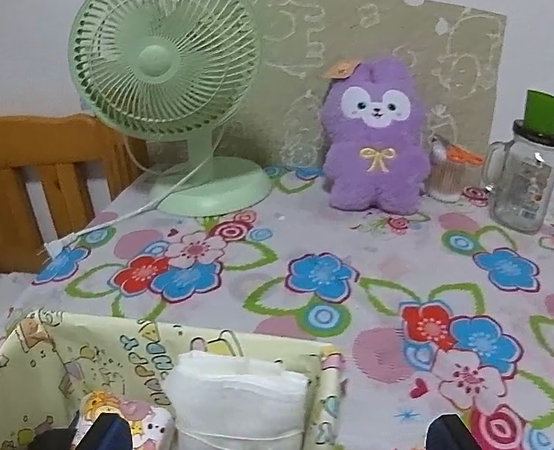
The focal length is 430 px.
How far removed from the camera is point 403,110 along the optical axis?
545mm

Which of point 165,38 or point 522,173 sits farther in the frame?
point 522,173

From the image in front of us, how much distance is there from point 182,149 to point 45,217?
1.198ft

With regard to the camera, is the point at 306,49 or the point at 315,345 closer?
the point at 315,345

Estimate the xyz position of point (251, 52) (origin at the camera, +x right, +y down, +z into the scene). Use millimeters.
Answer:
(-27, -189, 444)

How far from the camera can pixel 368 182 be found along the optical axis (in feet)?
1.766

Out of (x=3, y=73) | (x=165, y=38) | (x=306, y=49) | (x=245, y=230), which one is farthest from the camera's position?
(x=3, y=73)

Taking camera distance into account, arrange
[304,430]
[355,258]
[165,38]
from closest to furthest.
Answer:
[304,430] → [165,38] → [355,258]

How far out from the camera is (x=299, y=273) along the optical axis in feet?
1.445

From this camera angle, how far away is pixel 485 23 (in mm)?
535

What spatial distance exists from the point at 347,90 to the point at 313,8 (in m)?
0.145

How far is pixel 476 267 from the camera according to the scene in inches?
17.58

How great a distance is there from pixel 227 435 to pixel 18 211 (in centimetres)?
81.0

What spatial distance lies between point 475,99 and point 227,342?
0.559m

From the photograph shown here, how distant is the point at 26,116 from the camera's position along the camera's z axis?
0.705 meters

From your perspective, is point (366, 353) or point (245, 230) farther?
point (245, 230)

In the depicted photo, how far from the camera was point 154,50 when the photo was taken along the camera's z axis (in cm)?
41.1

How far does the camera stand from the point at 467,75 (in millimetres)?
580

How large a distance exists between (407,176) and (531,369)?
0.962 ft

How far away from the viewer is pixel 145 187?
2.113ft

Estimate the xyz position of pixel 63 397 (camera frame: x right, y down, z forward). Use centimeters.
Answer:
(-14.9, 11.3, 25.3)

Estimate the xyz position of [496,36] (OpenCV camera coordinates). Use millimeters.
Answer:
(319, -295, 539)

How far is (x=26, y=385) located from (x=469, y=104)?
653 mm
